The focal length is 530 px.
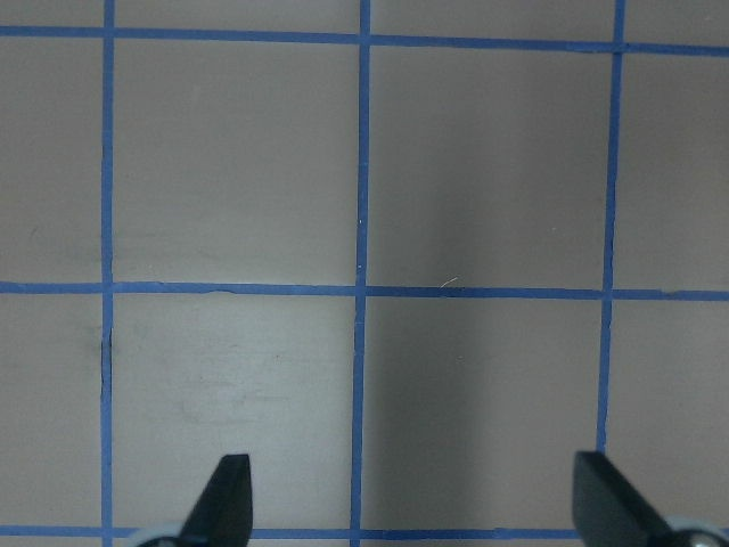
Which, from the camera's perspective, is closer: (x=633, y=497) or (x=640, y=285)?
(x=633, y=497)

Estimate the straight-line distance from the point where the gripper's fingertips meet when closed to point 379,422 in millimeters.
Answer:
364

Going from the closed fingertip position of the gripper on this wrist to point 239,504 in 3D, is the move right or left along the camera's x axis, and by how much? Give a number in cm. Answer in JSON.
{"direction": "left", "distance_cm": 4.5}

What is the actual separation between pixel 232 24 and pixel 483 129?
25.8cm

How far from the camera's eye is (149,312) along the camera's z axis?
1.655 ft

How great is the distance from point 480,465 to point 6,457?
460mm

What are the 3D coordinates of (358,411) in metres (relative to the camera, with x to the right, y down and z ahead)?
(-0.011, 0.136, 0.513)

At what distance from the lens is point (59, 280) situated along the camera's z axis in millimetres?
501

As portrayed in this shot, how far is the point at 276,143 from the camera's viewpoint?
502mm

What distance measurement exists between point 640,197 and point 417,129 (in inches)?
8.98

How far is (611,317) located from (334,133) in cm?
32.3

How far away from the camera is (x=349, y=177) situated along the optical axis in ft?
1.657

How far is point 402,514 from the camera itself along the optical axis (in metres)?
0.518

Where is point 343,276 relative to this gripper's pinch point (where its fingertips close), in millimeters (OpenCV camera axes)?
(-37, -55, 348)

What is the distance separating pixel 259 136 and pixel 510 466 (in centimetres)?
40.4

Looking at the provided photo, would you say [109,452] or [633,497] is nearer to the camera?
[633,497]

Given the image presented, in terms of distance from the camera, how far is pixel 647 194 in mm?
514

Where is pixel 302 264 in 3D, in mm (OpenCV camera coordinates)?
(-64, -7, 507)

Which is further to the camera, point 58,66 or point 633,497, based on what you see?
point 58,66

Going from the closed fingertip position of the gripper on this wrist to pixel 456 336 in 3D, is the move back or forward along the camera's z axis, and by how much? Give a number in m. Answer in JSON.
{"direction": "forward", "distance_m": 0.353}

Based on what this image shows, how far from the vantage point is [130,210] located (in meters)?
0.500

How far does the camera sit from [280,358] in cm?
50.9

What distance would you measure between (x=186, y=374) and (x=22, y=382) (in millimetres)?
157

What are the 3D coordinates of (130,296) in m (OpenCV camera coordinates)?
(-0.228, 0.023, 0.503)

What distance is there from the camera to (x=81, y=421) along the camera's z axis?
0.506 meters
